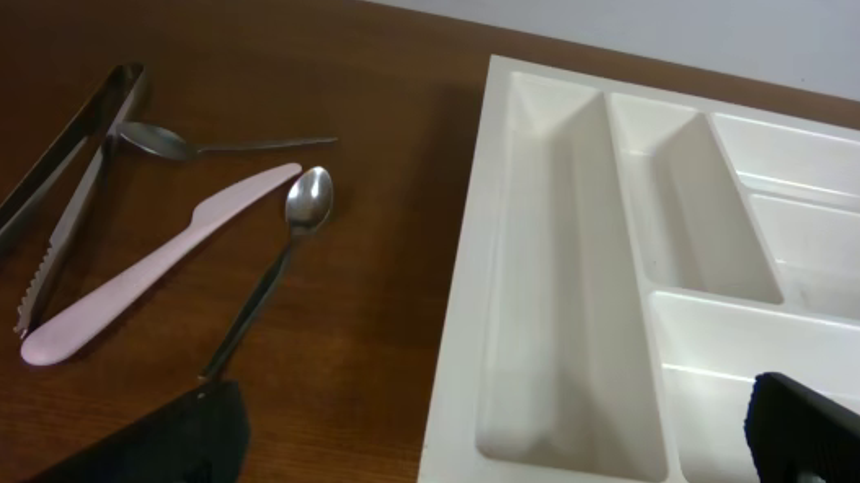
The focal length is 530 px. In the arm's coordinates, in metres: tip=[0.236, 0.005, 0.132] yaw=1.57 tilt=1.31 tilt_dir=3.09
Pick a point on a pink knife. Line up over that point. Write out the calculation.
Pink knife: pixel (77, 323)
Where the gripper would land: below the image
Error right in the image ≈ -0.166 m
Error up in the image ≈ 0.094 m
Image right, in the arm's axes = (cos(yaw), sin(yaw)) = (cos(1.57), sin(1.57)) = (0.001, 1.000)
Image up, in the arm's axes = (-sin(yaw), cos(yaw)) = (-1.000, 0.001)
Move = error right × image right + error up × image up = -0.166 × (0.001, 1.000) + 0.094 × (-1.000, 0.001) = (-0.094, -0.166) m
Target = tip + move = (0.236, 0.005) + (-0.094, -0.166) = (0.142, -0.161) m
Distance to move = √((-0.094)² + (-0.166)²) = 0.191 m
Lined up already (within 0.02 m)? 0.191 ≥ 0.02, so no
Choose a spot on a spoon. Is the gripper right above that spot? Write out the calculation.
Spoon: pixel (309, 201)
Where the gripper would land: below the image
Error right in the image ≈ -0.088 m
Error up in the image ≈ 0.186 m
Image right, in the arm's axes = (cos(yaw), sin(yaw)) = (cos(1.57), sin(1.57)) = (0.001, 1.000)
Image up, in the arm's axes = (-sin(yaw), cos(yaw)) = (-1.000, 0.001)
Move = error right × image right + error up × image up = -0.088 × (0.001, 1.000) + 0.186 × (-1.000, 0.001) = (-0.186, -0.088) m
Target = tip + move = (0.236, 0.005) + (-0.186, -0.088) = (0.050, -0.083) m
Distance to move = √((-0.186)² + (-0.088)²) = 0.206 m
Lined up (within 0.02 m)? 0.206 ≥ 0.02, so no
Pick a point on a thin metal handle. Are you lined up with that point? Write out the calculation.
Thin metal handle: pixel (268, 281)
Where the gripper would land: below the image
Error right in the image ≈ -0.097 m
Error up in the image ≈ 0.136 m
Image right, in the arm's axes = (cos(yaw), sin(yaw)) = (cos(1.57), sin(1.57)) = (0.001, 1.000)
Image up, in the arm's axes = (-sin(yaw), cos(yaw)) = (-1.000, 0.001)
Move = error right × image right + error up × image up = -0.097 × (0.001, 1.000) + 0.136 × (-1.000, 0.001) = (-0.136, -0.097) m
Target = tip + move = (0.236, 0.005) + (-0.136, -0.097) = (0.100, -0.092) m
Distance to move = √((-0.136)² + (-0.097)²) = 0.167 m
Lined up (within 0.02 m)? 0.167 ≥ 0.02, so no
